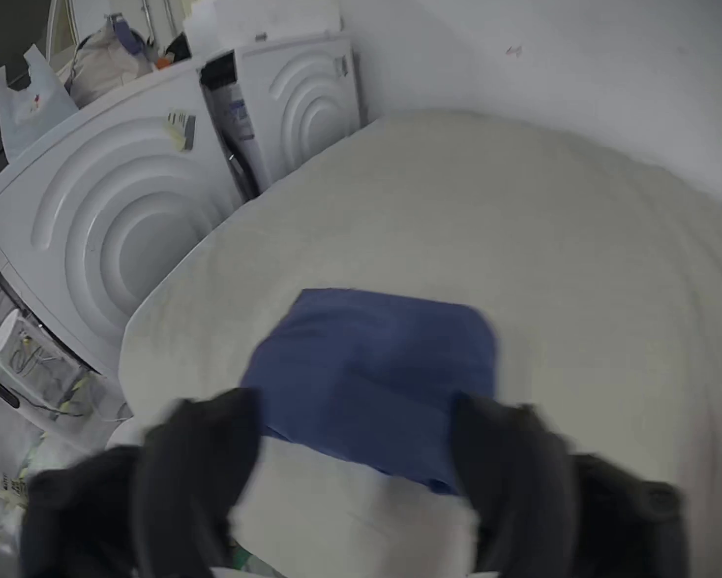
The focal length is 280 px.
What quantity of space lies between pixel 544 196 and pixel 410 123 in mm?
522

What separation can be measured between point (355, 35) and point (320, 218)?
1.00 m

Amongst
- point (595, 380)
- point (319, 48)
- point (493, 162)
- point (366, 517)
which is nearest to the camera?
point (366, 517)

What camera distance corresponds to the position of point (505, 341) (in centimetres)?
27.6

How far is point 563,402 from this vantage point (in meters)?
0.22

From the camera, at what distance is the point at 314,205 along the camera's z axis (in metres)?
0.50

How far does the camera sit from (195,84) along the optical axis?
1.390 feet

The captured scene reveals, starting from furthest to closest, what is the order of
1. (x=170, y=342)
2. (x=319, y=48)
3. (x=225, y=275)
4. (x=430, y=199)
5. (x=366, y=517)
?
(x=319, y=48), (x=430, y=199), (x=225, y=275), (x=170, y=342), (x=366, y=517)

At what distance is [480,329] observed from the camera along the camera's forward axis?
25.7cm

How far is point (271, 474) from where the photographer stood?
0.715 feet

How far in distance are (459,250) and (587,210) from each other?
308 mm

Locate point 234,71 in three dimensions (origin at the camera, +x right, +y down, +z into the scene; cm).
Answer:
(-31.0, -52.6, 49.4)

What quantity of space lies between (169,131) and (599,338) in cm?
80.2

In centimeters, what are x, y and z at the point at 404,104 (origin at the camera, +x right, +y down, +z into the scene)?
(18.4, -76.8, 98.7)

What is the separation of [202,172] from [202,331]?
1.341 feet

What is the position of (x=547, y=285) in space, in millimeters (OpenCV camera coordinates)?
(243, -1, 313)

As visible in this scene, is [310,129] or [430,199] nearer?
[430,199]

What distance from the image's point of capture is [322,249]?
412mm

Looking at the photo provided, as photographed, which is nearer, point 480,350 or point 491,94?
point 480,350

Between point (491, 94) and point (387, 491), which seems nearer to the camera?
point (387, 491)

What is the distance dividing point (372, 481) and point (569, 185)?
0.64 m

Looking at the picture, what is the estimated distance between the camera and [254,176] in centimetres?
72.4

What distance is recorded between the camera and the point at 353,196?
501mm
